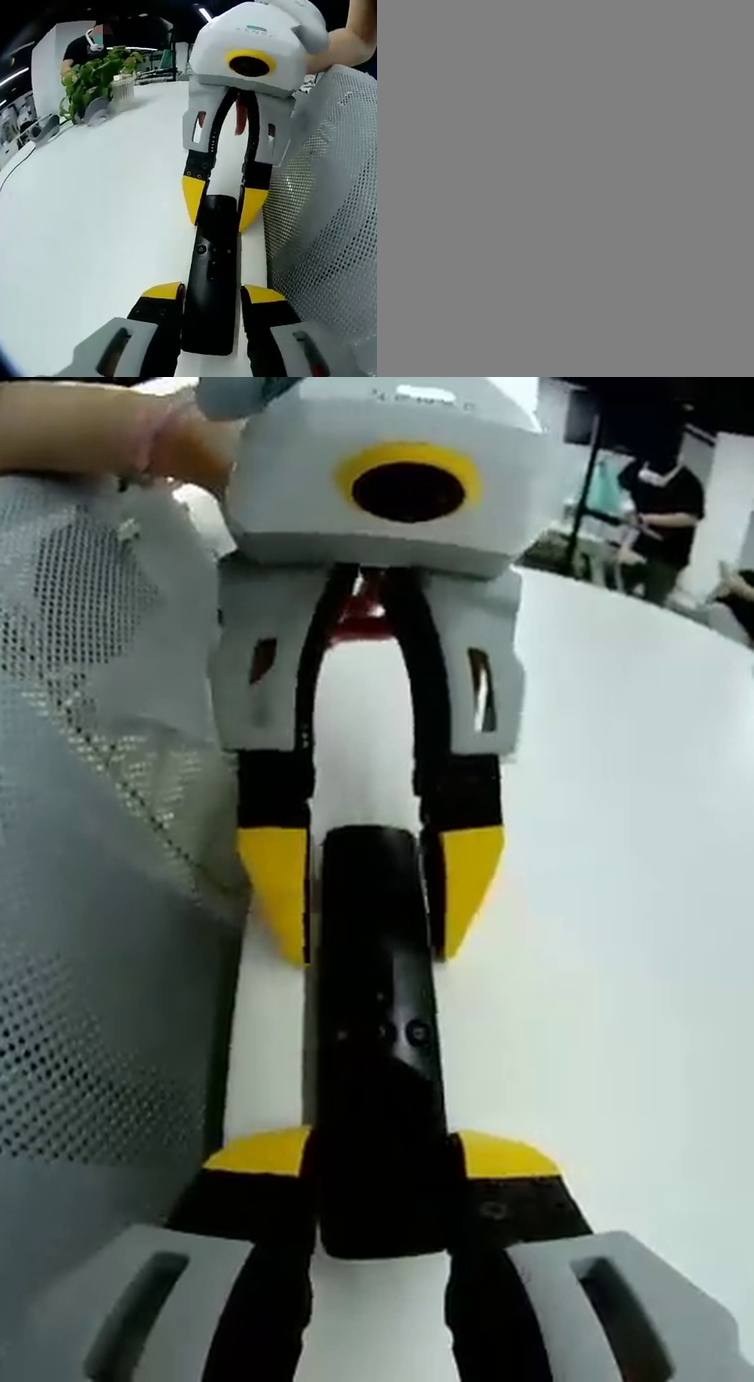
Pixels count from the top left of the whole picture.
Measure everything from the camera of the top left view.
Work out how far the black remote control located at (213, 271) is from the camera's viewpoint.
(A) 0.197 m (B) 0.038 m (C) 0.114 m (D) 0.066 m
C

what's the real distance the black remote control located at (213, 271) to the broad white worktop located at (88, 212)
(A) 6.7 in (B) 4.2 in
A

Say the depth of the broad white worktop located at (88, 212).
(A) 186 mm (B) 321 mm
A

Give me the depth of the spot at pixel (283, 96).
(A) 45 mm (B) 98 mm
B

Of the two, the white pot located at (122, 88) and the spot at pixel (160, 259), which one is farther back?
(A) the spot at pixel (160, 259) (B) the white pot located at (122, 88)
B

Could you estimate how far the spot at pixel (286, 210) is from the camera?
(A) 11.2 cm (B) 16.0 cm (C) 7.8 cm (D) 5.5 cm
B

